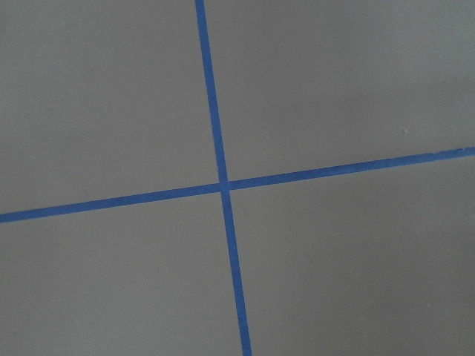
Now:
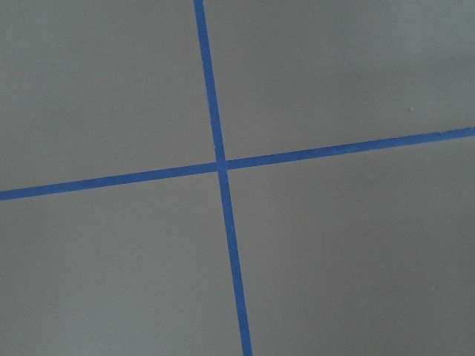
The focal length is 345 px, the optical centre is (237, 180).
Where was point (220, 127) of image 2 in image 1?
[222, 149]
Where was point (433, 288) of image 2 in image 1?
[430, 304]
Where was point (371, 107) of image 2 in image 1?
[367, 130]
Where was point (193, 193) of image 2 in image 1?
[197, 213]
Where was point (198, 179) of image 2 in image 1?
[202, 200]
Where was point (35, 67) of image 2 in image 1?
[46, 93]
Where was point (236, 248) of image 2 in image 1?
[238, 266]
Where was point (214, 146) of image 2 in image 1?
[216, 168]
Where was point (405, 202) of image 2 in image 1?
[401, 221]
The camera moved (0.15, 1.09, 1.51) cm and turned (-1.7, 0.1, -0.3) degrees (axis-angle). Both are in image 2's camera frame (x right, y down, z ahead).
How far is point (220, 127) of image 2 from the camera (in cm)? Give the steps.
Match in image 1: (222, 149)
Lens distortion: small
With the camera's turn undone = (222, 149) rotated by (1.7, -0.1, 0.3) degrees = (222, 139)
Shift in y = 139 − 127 = 12 px
Pixels from centre = 139 − 180 = -41 px
Depth = (focal length × move down − pixels from centre × move ahead) / shift = (345 × 1.09 − (-41) × 1.51) / 12 = (376.05 − (-61.91)) / 12 = 437.96 / 12 = 36.5 cm
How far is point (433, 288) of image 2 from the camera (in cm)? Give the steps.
Match in image 1: (430, 304)
Lens distortion: small
With the camera's turn undone = (430, 304) rotated by (1.7, -0.1, 0.3) degrees = (427, 293)
Shift in x = 427 − 433 = -6 px, too small to triangulate
Depth ≈ 36.6 cm
